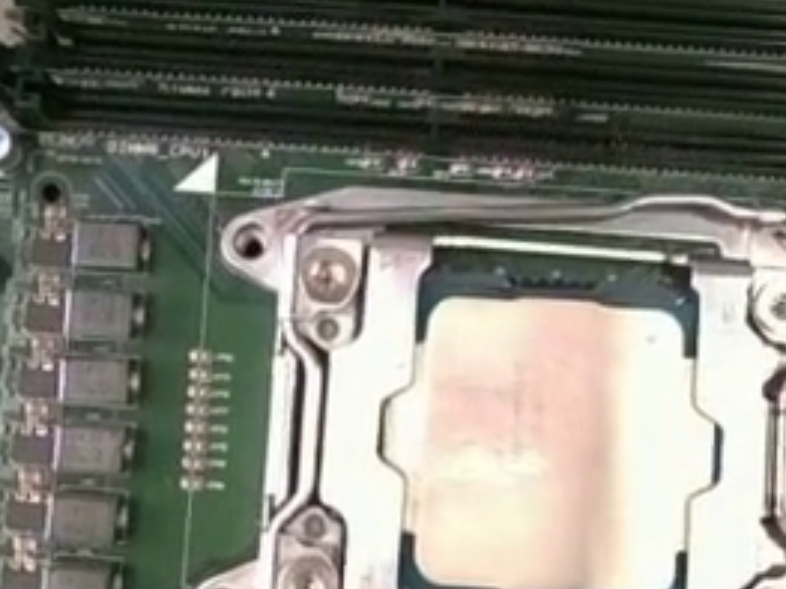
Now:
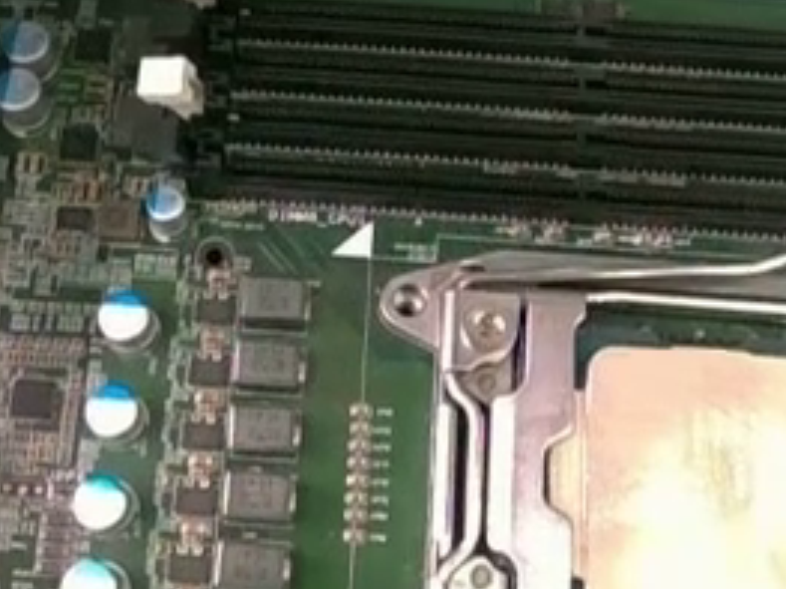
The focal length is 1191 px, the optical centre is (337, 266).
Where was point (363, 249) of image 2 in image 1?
[206, 184]
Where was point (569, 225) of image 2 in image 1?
[425, 157]
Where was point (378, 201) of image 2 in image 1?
[222, 132]
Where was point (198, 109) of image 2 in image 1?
[19, 41]
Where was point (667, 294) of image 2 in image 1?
[520, 237]
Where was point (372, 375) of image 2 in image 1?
[212, 318]
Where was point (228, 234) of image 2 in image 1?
[65, 169]
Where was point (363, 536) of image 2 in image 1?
[200, 484]
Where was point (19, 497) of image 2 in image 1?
out of view
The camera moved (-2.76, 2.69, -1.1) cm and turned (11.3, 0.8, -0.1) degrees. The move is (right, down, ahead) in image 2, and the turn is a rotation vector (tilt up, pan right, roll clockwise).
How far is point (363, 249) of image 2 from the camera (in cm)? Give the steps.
Same point in image 1: (206, 184)
Lens distortion: small
With the camera's turn undone = (206, 184) rotated by (-11.3, -0.8, 0.1) degrees = (188, 420)
Parallax in x = 188 − 363 = -175 px
Pixels from centre = 188 − 337 = -149 px
Depth = (focal length × move right − pixels from centre × move ahead) ÷ parallax = (1191 × (-2.76) − (-149) × (-1.1)) ÷ (-175) = (-3287.16 − 163.9) ÷ (-175) = -3451.06 ÷ (-175) = 19.7 cm
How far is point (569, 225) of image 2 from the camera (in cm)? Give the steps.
Same point in image 1: (425, 157)
Lens distortion: small
With the camera's turn undone = (425, 157) rotated by (-11.3, -0.8, 0.1) degrees = (408, 393)
Parallax in y = 393 − 225 = 168 px
Pixels from centre = 393 − 266 = 127 px
Depth = (focal length × move down − pixels from centre × move ahead) ÷ parallax = (1191 × 2.69 − 127 × (-1.1)) ÷ 168 = (3203.79 − (-139.7)) ÷ 168 = 3343.49 ÷ 168 = 19.9 cm
